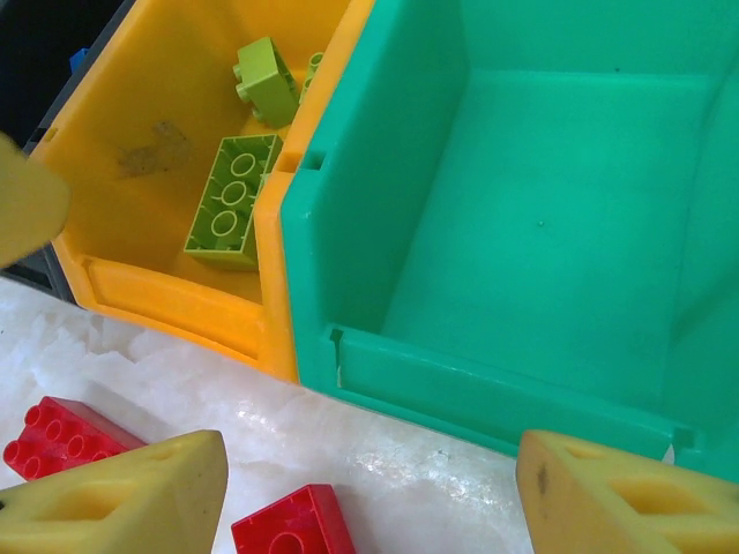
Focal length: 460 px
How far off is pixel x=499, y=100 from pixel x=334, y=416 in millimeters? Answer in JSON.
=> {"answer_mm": 159}
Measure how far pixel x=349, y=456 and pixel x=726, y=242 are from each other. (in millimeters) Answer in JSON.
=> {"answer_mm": 138}
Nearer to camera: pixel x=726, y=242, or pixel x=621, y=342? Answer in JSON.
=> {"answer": "pixel x=726, y=242"}
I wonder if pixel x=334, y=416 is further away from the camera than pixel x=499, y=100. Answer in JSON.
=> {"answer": false}
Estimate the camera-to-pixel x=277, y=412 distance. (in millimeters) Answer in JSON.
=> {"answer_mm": 188}
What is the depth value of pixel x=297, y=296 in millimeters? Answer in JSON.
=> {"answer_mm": 134}
